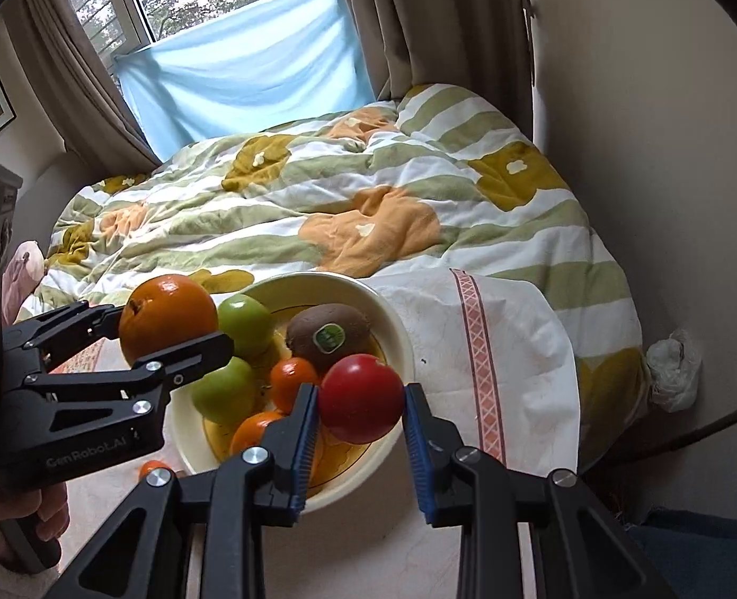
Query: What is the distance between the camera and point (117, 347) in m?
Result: 0.323 m
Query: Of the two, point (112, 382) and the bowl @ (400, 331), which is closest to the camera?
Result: point (112, 382)
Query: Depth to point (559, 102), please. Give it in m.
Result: 0.776 m
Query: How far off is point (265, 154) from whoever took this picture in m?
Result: 0.838 m
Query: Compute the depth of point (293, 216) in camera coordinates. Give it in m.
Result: 0.720 m
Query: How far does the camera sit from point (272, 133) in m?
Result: 0.893 m
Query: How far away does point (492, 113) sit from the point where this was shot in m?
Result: 0.744 m
